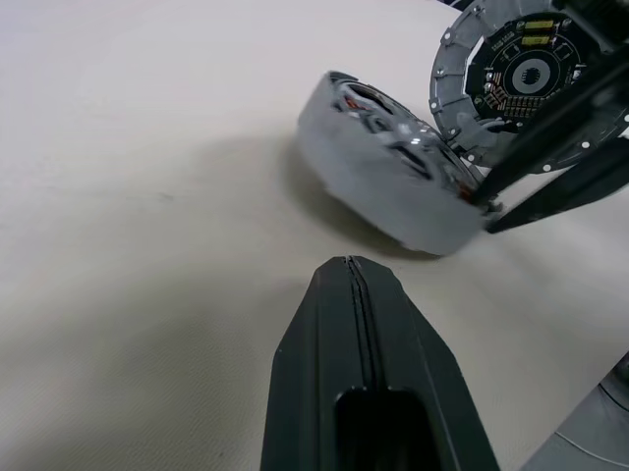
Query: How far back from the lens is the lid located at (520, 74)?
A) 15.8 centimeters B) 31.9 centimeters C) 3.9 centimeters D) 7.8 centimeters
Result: A) 15.8 centimeters
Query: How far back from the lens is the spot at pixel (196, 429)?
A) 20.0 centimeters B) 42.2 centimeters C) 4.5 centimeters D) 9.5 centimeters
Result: D) 9.5 centimeters
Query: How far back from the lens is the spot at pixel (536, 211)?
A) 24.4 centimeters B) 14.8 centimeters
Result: B) 14.8 centimeters
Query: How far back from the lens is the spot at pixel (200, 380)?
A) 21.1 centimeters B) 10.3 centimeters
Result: B) 10.3 centimeters
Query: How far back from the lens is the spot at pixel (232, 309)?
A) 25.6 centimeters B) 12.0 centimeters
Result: B) 12.0 centimeters
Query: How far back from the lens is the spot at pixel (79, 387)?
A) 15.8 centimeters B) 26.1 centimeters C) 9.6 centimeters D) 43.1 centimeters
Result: C) 9.6 centimeters
